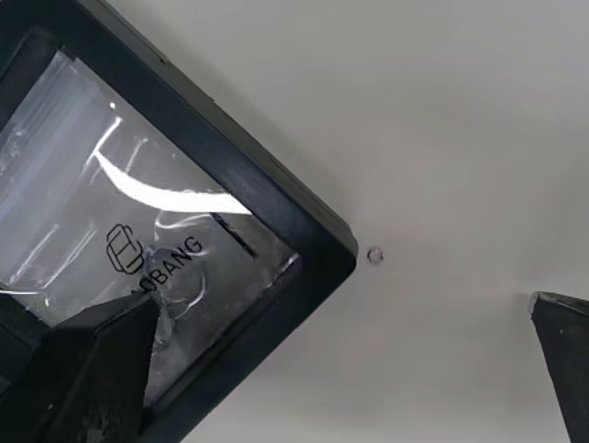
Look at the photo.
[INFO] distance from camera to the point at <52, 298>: 0.11 m
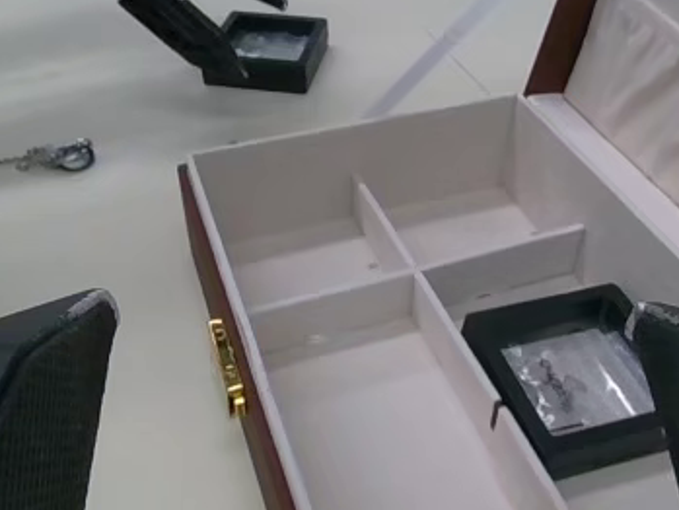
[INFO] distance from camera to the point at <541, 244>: 0.33 m
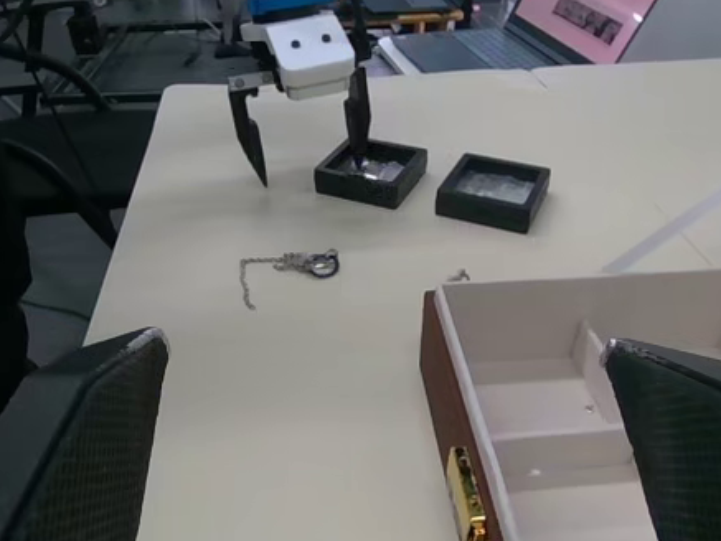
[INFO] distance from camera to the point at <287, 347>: 0.36 m
